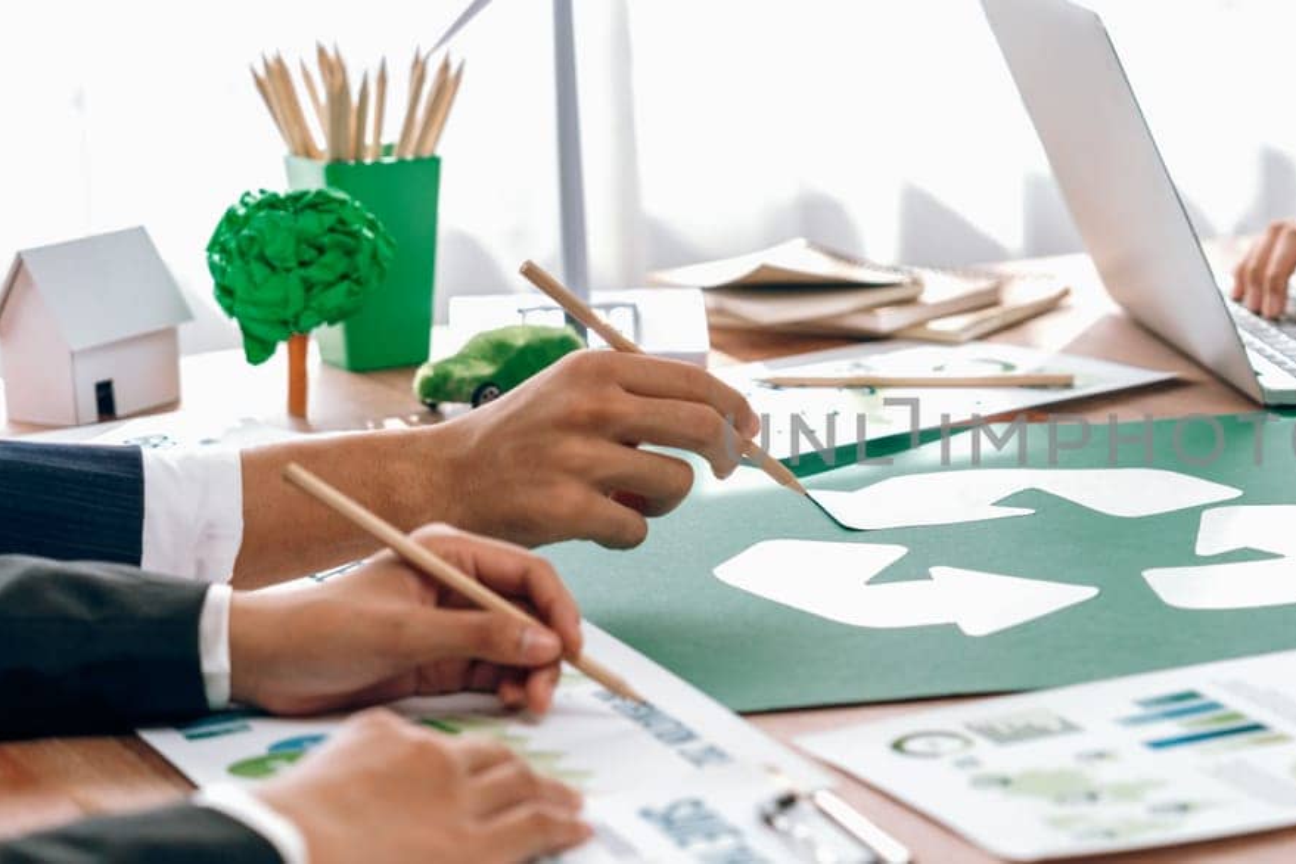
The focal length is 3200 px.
The nearer to the camera, of the wooden pencil at 441,568 and the green paper tree model at 295,270, is the wooden pencil.
The real width of the green paper tree model at 295,270 is roughly 0.10 m.
